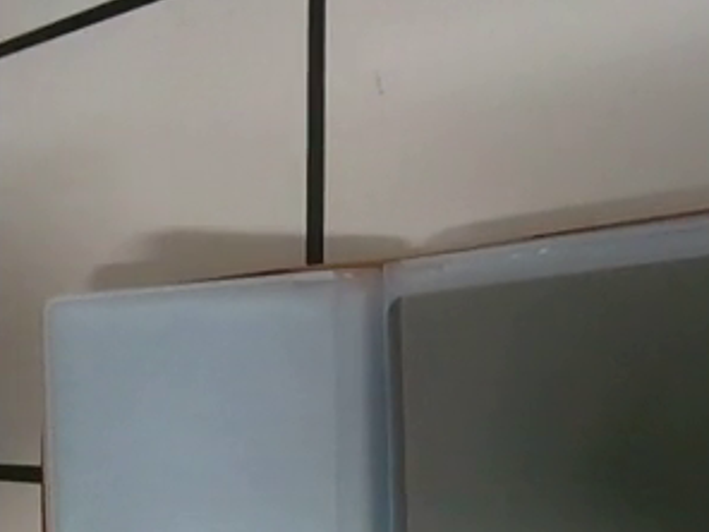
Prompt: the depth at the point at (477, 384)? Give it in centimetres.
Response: It's roughly 13.2 cm from the lens.

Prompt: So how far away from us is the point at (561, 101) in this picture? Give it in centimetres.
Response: Somewhere near 14.5 cm.

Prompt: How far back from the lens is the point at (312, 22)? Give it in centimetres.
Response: About 17.6 cm from the camera.

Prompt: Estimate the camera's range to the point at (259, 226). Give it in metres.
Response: Around 0.177 m.

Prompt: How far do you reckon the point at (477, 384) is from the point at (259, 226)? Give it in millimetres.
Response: 62 mm

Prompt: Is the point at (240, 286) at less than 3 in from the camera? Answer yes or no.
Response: No

